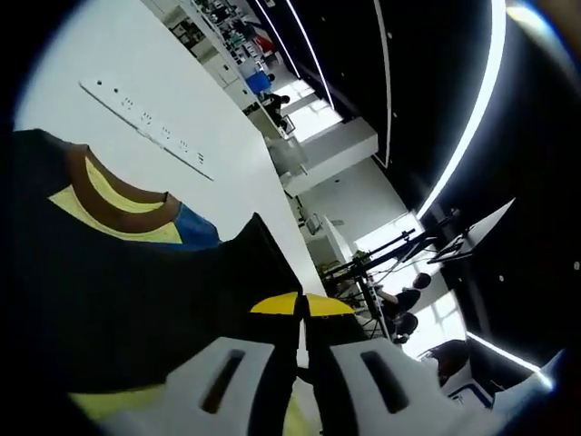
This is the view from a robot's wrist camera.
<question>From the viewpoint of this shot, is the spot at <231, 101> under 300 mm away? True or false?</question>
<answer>false</answer>
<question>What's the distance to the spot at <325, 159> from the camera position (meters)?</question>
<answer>That's 3.961 m.</answer>
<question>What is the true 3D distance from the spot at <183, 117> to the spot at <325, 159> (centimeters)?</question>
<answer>I'd say 388.1 cm.</answer>
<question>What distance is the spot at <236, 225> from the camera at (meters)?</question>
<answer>0.311 m from the camera.</answer>
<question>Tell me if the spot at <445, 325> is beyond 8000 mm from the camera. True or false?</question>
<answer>false</answer>
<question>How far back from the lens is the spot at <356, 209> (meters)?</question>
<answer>Around 4.637 m.</answer>
